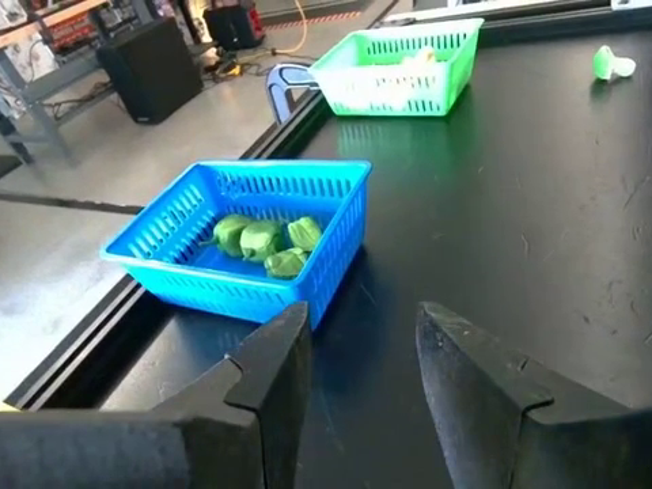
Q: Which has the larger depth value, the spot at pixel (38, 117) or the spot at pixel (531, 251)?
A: The spot at pixel (38, 117)
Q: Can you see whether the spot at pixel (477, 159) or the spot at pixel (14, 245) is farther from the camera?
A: The spot at pixel (14, 245)
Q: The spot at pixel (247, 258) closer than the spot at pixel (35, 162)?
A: Yes
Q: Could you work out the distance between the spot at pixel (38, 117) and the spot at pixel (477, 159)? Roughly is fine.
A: 3.6 meters
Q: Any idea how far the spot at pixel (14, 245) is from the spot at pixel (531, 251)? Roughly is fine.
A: 2.9 meters
